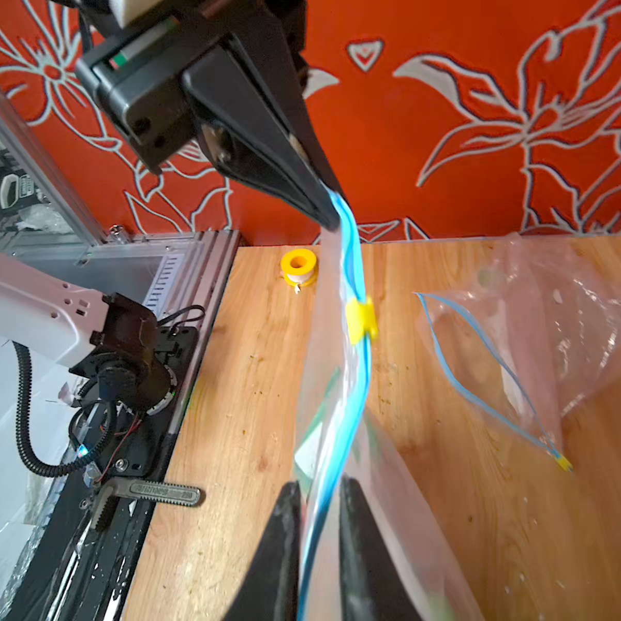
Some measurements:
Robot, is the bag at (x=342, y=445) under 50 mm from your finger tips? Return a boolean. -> True
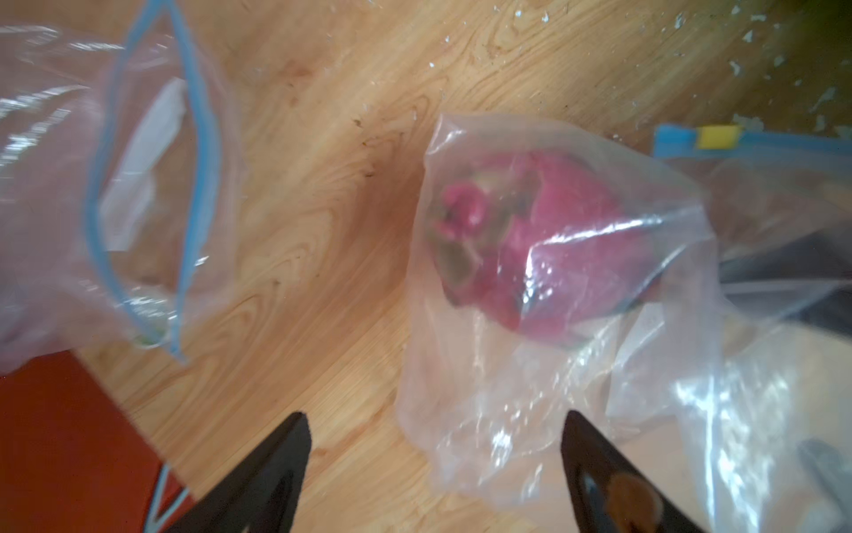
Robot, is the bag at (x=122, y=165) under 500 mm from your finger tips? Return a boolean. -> True
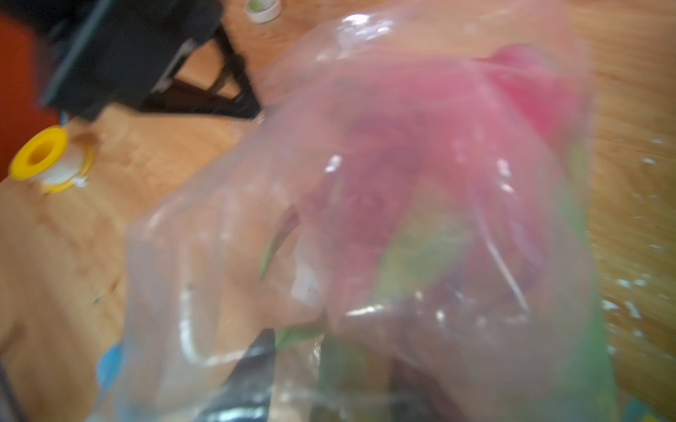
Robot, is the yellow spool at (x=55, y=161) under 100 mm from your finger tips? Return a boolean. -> False
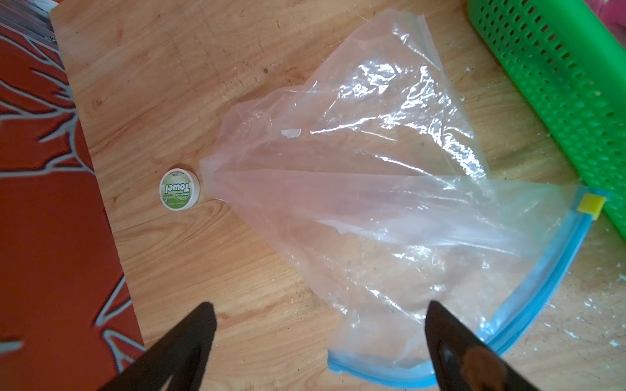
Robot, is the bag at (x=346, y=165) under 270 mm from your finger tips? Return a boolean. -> True
